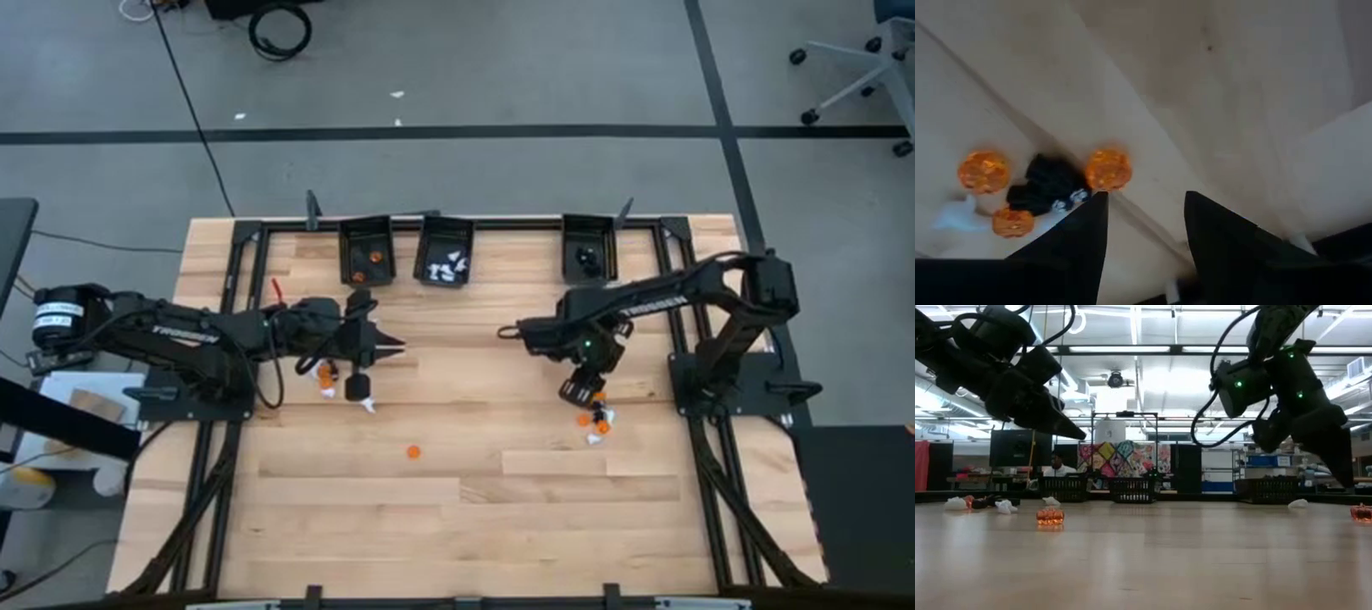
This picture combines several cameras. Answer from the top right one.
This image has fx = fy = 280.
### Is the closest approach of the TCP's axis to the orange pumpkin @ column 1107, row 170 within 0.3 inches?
No

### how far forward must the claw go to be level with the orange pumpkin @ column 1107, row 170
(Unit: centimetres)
2.6 centimetres

